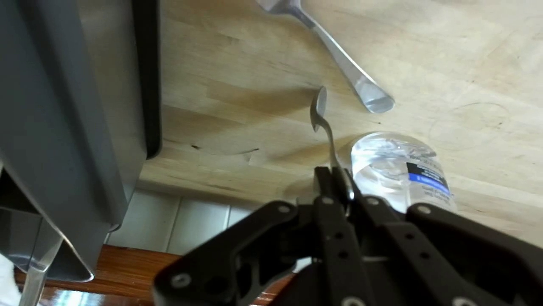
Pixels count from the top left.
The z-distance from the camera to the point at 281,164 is 36.8 centimeters.
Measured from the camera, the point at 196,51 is 24.8 centimeters away.
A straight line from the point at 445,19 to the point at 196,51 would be 18.3 centimeters long.
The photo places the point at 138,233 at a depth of 46.9 centimeters.
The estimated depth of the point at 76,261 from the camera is 21.8 centimeters.
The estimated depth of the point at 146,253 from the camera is 27.9 centimeters.
